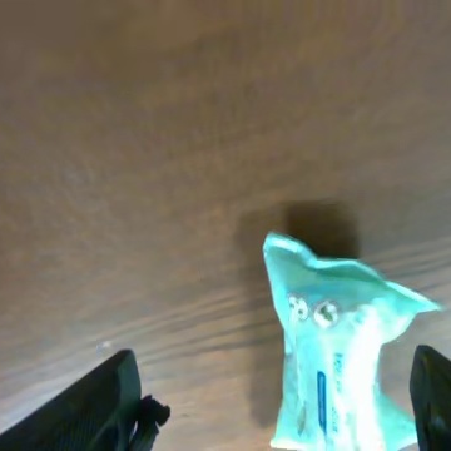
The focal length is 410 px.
From the fingertips, how far forward (along the gripper axis) is the packet at pixel (342,355)?
Answer:
Approximately 6.7 centimeters
Operator check: the packet at pixel (342,355) left or right of TCP?
Answer:
Right
